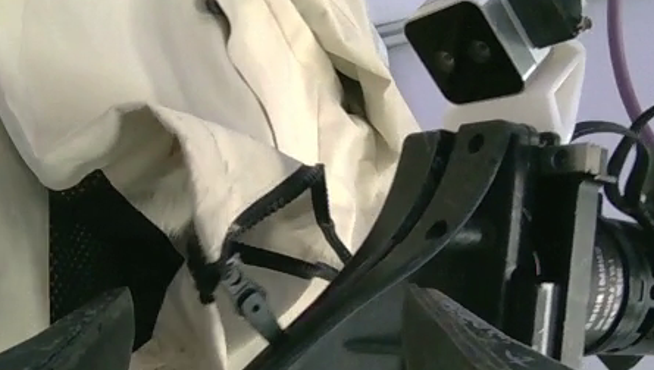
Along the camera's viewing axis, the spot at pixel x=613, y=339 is 0.23 metres out.
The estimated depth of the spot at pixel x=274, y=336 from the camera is 0.19 metres.
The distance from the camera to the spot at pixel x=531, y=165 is 0.21 metres.
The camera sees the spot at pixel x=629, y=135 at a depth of 0.27 metres.
